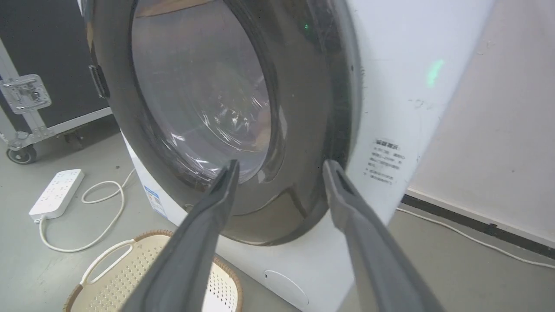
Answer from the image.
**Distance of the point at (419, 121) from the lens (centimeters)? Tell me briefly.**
The range from the camera to the point at (419, 121) is 18.1 centimeters.

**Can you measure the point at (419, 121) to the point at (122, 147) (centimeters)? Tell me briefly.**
Measured point to point, the point at (419, 121) and the point at (122, 147) are 123.3 centimeters apart.

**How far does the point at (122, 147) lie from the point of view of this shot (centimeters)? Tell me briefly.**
The camera is separated from the point at (122, 147) by 103.9 centimeters.

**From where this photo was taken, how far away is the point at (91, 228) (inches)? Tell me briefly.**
Measured from the camera, the point at (91, 228) is 25.9 inches away.

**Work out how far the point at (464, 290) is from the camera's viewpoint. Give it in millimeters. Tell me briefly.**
The point at (464, 290) sits 550 millimeters from the camera.

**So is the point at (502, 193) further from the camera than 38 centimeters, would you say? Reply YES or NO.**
YES

